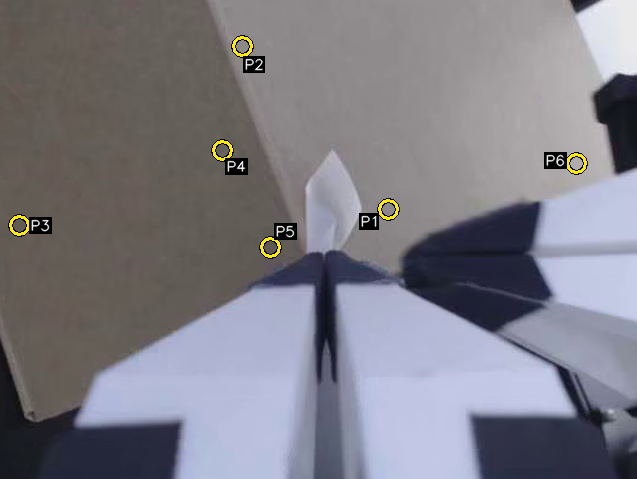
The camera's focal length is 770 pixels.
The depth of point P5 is 7.1 in.
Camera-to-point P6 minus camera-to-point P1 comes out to 6.6 in.
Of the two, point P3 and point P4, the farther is point P3.
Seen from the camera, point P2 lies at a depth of 7.3 in.
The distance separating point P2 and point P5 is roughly 2.0 in.
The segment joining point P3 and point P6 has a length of 10.4 in.
